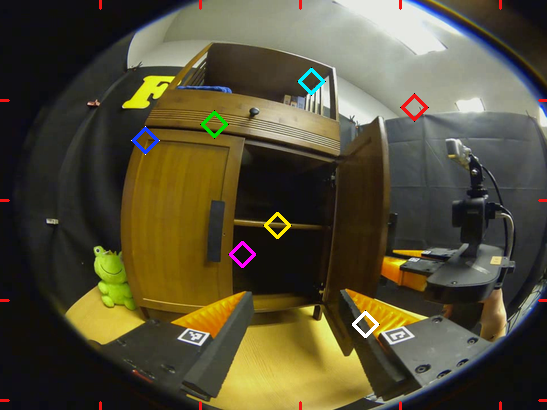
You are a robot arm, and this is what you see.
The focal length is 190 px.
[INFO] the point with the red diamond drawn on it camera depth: 156 cm
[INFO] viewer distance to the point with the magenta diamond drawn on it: 79 cm
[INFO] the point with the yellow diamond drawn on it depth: 46 cm
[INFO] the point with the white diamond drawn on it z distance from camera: 8 cm
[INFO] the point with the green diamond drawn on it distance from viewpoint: 41 cm
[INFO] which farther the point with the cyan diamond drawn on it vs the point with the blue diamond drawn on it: the point with the cyan diamond drawn on it
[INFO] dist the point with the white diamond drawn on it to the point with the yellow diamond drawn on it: 39 cm
